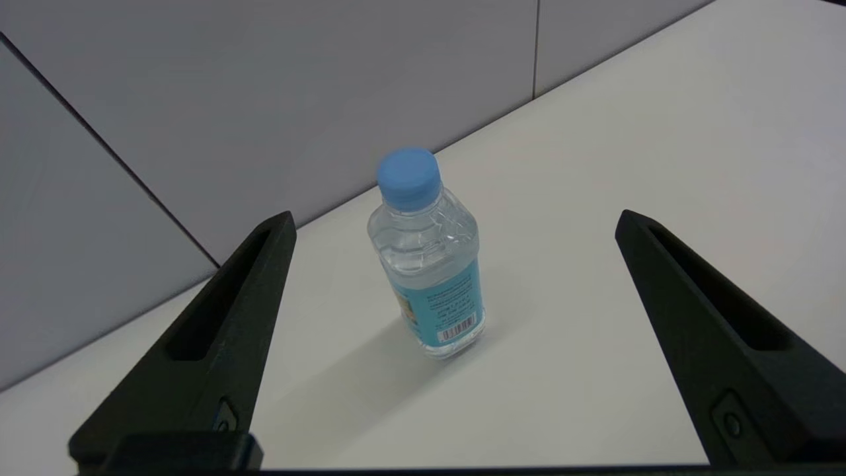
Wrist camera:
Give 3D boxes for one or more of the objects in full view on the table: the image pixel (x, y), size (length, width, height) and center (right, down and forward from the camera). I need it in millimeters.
- clear plastic water bottle: [425, 242]; [58, 43, 178]; [8, 26, 284] mm

